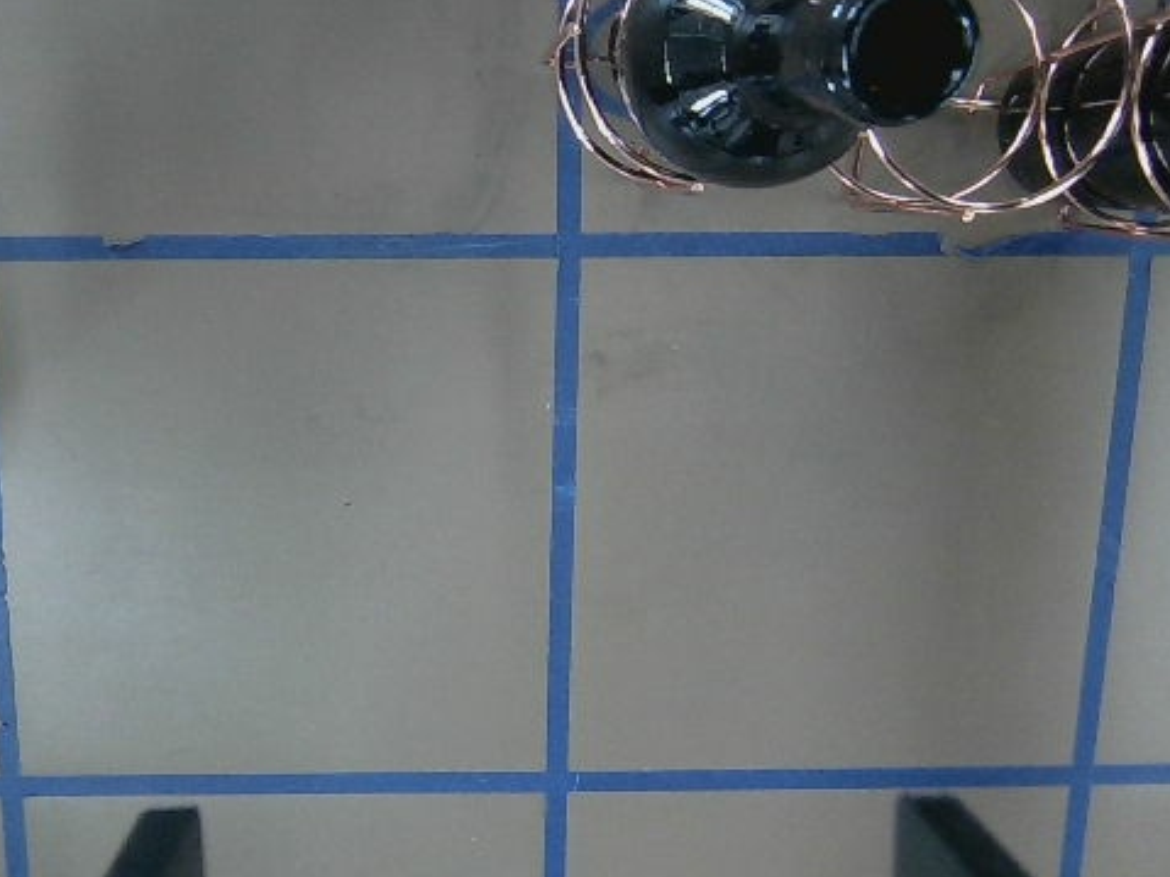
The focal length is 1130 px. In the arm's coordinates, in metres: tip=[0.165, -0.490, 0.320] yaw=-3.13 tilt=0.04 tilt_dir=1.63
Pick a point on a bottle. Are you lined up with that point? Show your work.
Bottle: pixel (770, 42)
Where the gripper would land: (486, 446)
Gap right in the picture ≈ 0.060 m
Gap up in the picture ≈ 0.126 m
Picture right, in the arm's axes = (cos(yaw), sin(yaw)) = (cos(-3.13), sin(-3.13)) = (-1.000, -0.012)
Picture up, in the arm's axes = (-sin(yaw), cos(yaw)) = (0.012, -1.000)
Move = gap right · picture right + gap up · picture up = 0.060 · (-1.000, -0.012) + 0.126 · (0.012, -1.000) = (-0.058, -0.127) m
Goal = tip + move = (0.165, -0.490) + (-0.058, -0.127) = (0.107, -0.617) m
Distance to move = √((-0.058)² + (-0.127)²) = 0.140 m
Lined up (within 0.02 m)? 0.140 ≥ 0.02, so no
